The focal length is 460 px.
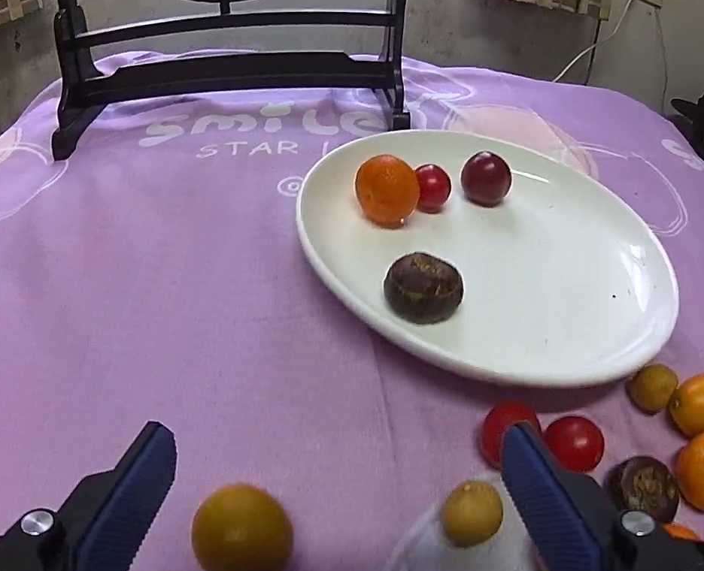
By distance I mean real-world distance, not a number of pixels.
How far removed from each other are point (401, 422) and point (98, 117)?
0.47 m

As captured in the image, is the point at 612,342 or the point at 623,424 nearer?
the point at 623,424

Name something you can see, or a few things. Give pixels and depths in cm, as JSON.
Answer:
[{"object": "cloth", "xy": [156, 326], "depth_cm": 23.7}, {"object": "yellow round fruit", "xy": [241, 536], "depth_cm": 13.7}]

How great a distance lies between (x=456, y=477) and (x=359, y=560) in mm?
57

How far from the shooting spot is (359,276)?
267mm

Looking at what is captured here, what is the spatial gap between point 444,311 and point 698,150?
3.941 feet

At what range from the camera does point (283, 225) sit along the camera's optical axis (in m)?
0.31

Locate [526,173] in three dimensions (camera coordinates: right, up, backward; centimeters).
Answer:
(14.6, 9.5, -36.1)

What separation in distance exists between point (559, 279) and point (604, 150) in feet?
0.82

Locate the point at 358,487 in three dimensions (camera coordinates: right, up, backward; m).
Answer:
(0.003, -0.086, -0.183)

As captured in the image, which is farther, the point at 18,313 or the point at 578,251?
the point at 578,251

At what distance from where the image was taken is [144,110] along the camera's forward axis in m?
0.45

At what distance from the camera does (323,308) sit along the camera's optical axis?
25.6 centimetres

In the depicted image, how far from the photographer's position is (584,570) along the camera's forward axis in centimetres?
6.3

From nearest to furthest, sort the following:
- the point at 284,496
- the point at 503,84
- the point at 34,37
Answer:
the point at 284,496, the point at 503,84, the point at 34,37

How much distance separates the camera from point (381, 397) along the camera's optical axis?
21.6 cm

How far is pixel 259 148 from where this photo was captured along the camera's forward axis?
37.3 cm

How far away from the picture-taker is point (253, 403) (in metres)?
0.21
